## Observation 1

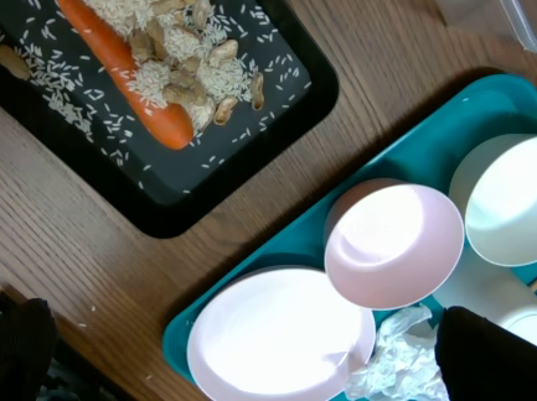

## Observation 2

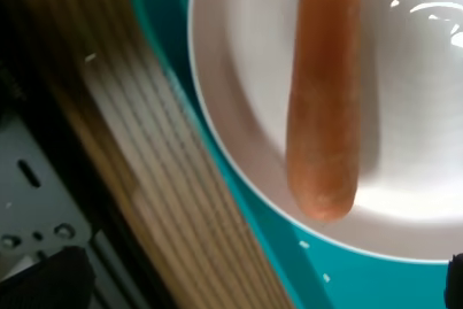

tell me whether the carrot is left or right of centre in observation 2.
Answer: Right
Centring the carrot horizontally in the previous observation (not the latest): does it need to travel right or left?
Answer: Right
